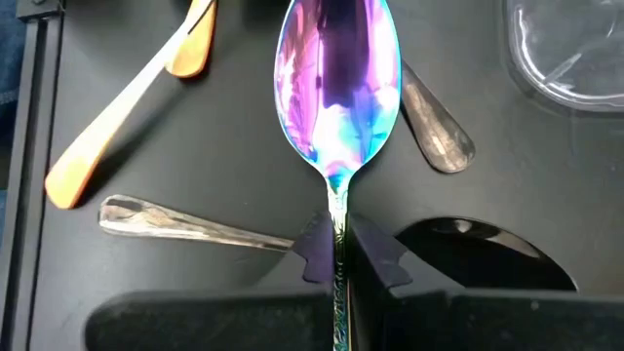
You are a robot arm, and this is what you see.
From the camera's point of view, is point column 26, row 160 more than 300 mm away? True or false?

false

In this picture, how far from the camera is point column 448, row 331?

It's roughly 4.2 cm from the lens.

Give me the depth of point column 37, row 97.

Close to 14.4 cm.

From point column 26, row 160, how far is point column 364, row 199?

~14.4 cm

